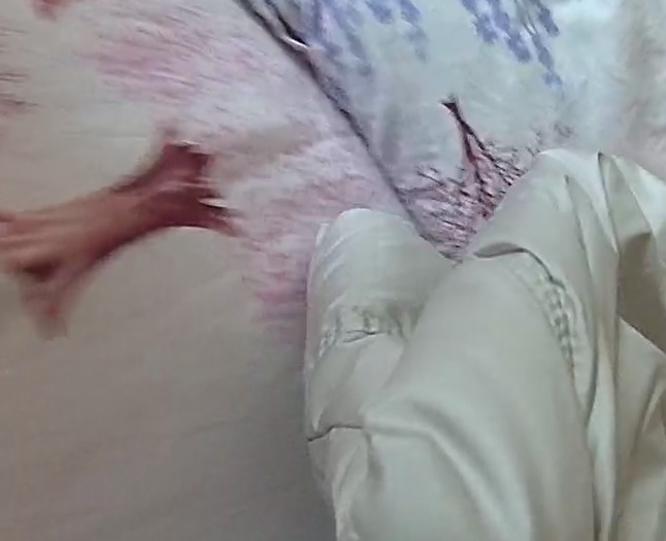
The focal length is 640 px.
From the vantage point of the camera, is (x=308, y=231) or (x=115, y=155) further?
(x=308, y=231)

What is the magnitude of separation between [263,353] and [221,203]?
60 mm

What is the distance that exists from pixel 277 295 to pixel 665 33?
0.818 feet

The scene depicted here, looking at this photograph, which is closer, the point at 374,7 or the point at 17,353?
the point at 17,353

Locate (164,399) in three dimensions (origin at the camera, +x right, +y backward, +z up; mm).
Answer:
(-50, -178, -35)

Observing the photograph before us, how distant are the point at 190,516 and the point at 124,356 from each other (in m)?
0.049

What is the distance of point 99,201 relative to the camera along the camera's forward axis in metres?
0.191

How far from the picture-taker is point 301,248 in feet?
0.870

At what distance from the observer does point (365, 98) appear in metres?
0.324

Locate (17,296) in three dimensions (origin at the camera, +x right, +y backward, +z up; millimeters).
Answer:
(-85, -154, -2)

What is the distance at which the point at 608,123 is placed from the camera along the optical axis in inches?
12.09

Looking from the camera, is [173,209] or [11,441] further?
[173,209]

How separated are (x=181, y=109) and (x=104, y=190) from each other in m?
0.060

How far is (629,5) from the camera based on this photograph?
0.297 meters

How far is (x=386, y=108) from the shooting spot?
32.2 centimetres

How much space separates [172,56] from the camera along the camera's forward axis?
251mm

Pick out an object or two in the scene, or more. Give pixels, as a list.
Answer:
- pale beige-grey padded garment (478, 479)

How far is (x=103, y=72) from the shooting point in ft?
0.704
